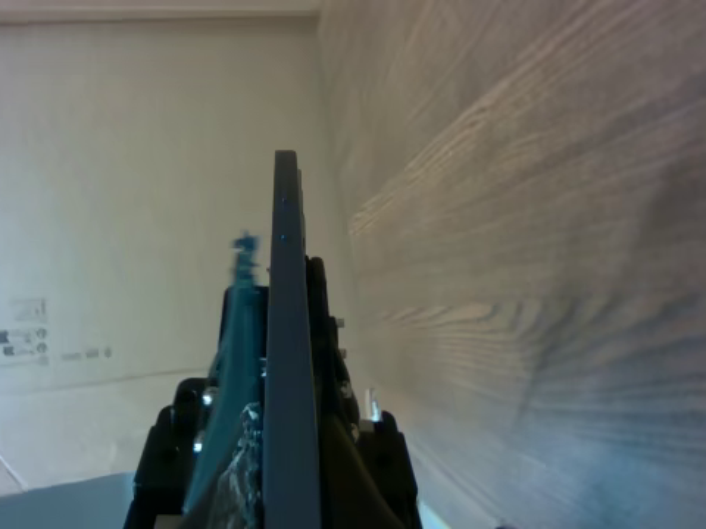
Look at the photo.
At what distance from the camera does the spot at pixel [608, 27] appear? A rough figure will do. Answer: 10 inches
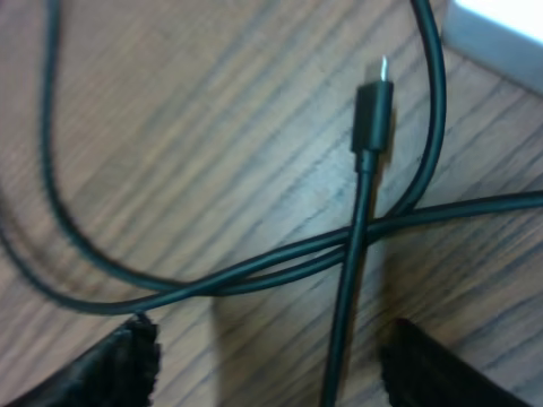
At what distance from the camera does the spot at pixel [175, 239] appear? A rough figure will do. Answer: 5 inches
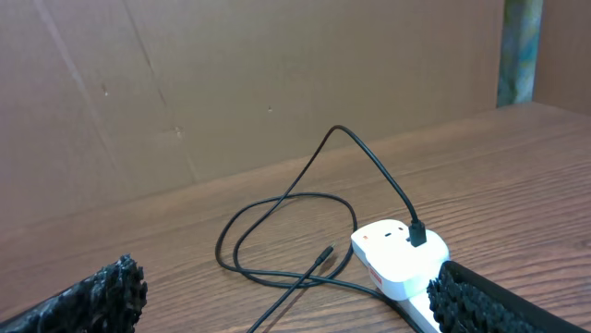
At what distance from the camera does the spot at pixel [372, 42] appear? A rough figure will do. Answer: 22 inches
